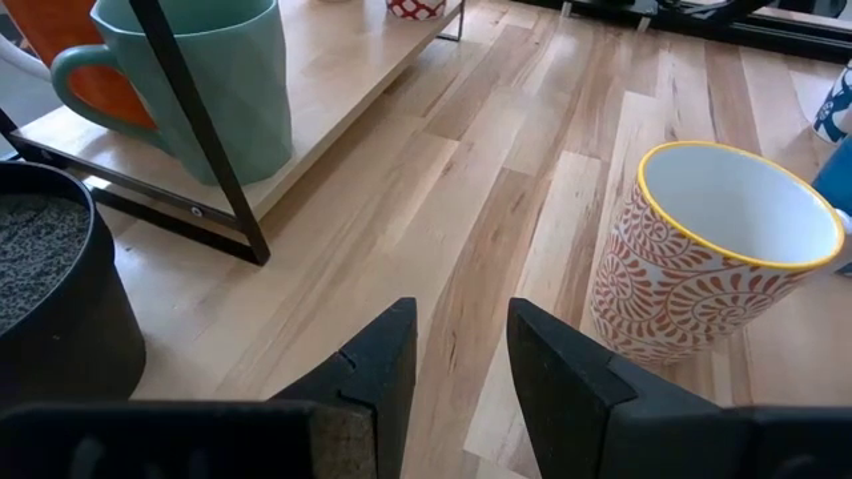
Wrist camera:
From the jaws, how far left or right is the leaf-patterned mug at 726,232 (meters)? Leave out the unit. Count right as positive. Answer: 0.152
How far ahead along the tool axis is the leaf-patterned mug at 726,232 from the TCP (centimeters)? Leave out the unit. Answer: 12.7
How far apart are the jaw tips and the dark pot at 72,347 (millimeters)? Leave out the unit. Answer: 174
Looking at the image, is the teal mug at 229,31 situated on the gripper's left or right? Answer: left
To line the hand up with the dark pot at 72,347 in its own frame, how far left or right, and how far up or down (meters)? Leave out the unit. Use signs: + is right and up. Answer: (-0.158, -0.046)
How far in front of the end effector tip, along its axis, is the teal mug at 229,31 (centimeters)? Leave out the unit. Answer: 13.1
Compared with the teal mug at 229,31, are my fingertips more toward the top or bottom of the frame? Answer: bottom
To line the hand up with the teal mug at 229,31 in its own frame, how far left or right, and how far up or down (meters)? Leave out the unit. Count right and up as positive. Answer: (-0.106, 0.081)
